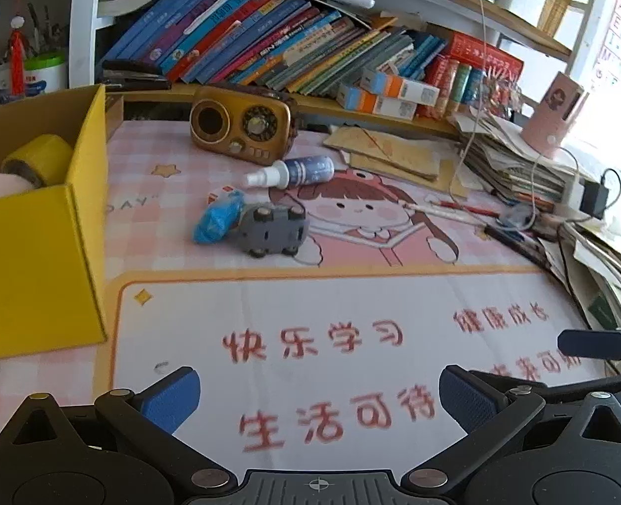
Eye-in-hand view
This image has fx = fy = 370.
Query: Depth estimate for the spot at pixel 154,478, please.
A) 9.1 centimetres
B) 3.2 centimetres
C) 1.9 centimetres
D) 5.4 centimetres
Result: D
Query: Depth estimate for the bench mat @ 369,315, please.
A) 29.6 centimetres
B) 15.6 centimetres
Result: A
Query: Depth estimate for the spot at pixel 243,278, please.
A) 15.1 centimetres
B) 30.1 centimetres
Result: B
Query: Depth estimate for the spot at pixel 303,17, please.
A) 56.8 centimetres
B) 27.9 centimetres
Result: A
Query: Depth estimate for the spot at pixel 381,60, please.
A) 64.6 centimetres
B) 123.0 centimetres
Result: A
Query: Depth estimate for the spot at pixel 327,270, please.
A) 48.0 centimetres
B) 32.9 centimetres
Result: B
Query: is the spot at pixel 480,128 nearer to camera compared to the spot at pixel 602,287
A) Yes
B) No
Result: B
